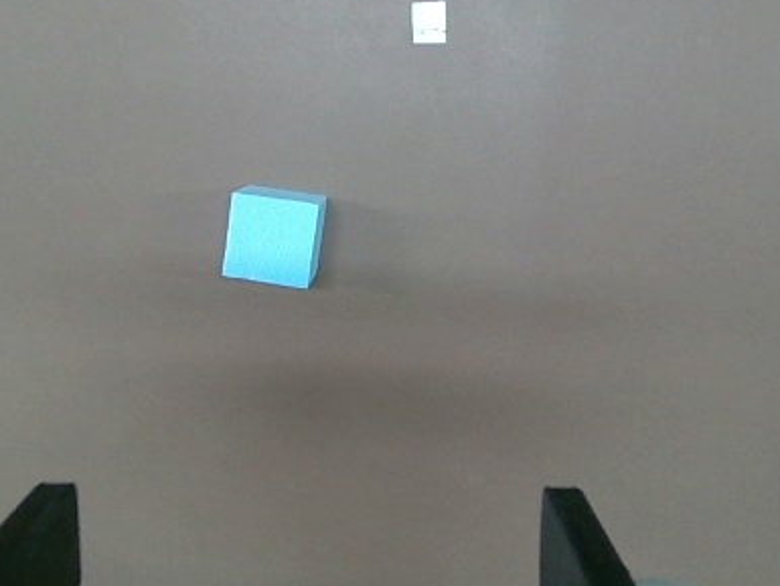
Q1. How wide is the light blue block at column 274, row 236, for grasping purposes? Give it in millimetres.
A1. 66 mm

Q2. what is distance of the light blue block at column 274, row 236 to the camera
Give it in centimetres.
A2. 53.6 cm

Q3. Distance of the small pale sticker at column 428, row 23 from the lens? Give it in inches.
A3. 22.6 in

